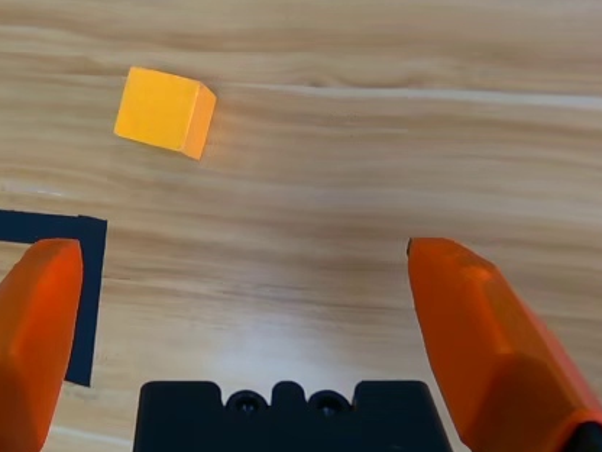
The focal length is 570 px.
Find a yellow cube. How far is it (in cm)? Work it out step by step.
Position in the image: (167, 109)
Opposite edges: (157, 144), (174, 76)
Size in pixels = √((174 − 157)² + (144 − 76)²) = 70 px
Physical size ≈ 3.7 cm
Depth = focal length × physical size / size in pixels = 570 × 3.7 / 70 = 30.1 cm
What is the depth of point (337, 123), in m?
0.316
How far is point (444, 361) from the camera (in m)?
0.126
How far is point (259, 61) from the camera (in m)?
0.326
